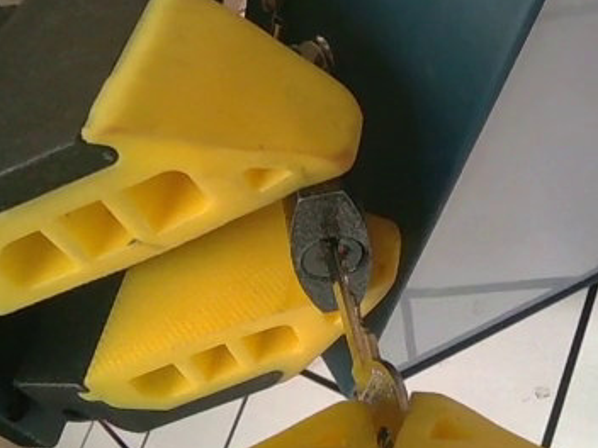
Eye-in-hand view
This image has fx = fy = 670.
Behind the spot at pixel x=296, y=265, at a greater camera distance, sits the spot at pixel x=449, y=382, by 16.8 centimeters.
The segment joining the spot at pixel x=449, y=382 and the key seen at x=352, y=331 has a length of 19.5 centimeters.
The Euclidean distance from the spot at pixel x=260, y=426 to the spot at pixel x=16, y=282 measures 28.7 centimeters.
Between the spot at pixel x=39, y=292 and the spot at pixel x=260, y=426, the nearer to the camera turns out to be the spot at pixel x=39, y=292.
